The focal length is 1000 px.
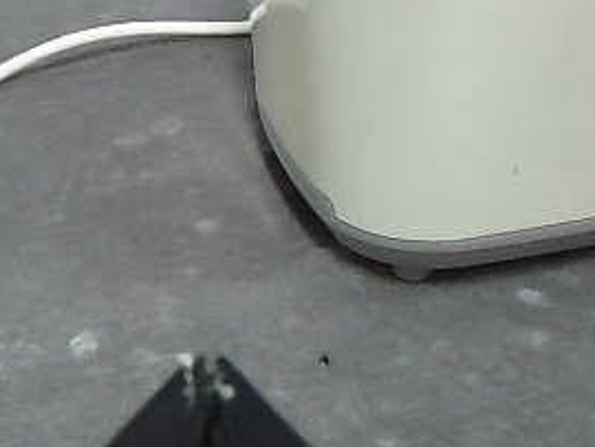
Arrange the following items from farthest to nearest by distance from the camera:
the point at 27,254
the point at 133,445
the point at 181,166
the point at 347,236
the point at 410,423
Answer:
the point at 181,166 → the point at 27,254 → the point at 347,236 → the point at 410,423 → the point at 133,445

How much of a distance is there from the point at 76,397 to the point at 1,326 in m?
0.049

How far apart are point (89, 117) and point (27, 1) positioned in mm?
177

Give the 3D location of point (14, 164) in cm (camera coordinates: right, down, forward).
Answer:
(-12.6, -2.6, 43.5)

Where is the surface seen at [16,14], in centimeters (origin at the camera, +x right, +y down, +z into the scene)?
(-16.8, -12.6, 58.4)

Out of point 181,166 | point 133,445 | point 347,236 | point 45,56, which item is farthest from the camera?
point 45,56

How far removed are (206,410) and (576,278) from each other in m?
0.250

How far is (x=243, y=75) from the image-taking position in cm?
49.0

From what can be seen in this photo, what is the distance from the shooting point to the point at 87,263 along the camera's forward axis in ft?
1.209

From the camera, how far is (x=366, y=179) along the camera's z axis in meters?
0.319

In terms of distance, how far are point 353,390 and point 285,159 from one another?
0.109 meters

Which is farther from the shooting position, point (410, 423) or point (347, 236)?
point (347, 236)

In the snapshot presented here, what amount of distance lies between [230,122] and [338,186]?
0.133 meters

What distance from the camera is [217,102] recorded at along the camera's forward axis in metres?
0.469

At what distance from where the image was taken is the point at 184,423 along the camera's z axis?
0.360ft

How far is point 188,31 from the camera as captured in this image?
1.754ft

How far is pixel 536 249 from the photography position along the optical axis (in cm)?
33.5

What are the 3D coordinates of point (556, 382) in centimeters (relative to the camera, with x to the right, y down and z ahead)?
(7.5, 4.6, 30.4)

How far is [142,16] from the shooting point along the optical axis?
0.568 metres

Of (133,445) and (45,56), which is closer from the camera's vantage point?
(133,445)

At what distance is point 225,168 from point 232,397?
11.95 inches

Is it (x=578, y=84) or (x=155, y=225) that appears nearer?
(x=578, y=84)

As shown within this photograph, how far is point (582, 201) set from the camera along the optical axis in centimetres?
32.5
